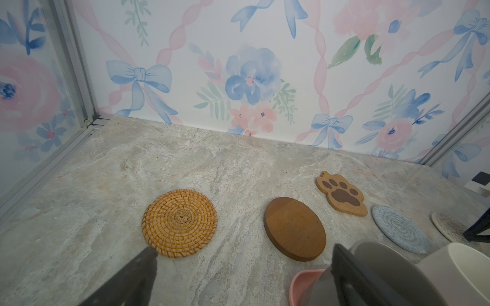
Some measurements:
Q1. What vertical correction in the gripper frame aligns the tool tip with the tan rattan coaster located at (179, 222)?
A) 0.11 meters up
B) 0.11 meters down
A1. B) 0.11 meters down

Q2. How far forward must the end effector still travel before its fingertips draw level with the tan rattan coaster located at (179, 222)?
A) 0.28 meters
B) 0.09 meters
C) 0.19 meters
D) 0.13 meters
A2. D) 0.13 meters

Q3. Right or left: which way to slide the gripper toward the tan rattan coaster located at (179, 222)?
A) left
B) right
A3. A) left

